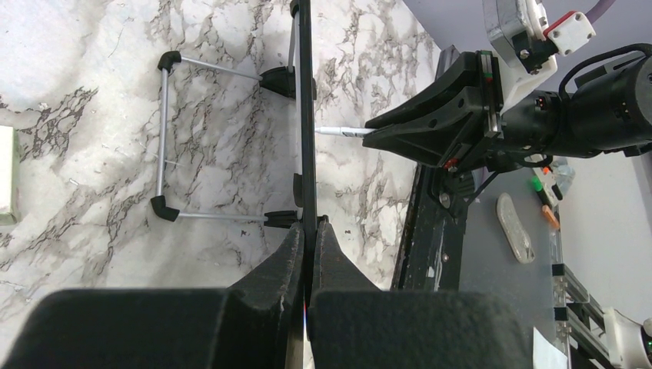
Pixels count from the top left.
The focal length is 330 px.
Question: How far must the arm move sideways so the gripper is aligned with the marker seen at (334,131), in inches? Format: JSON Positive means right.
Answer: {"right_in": 0.5}

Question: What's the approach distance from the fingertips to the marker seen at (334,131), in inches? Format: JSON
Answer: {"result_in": 7.5}

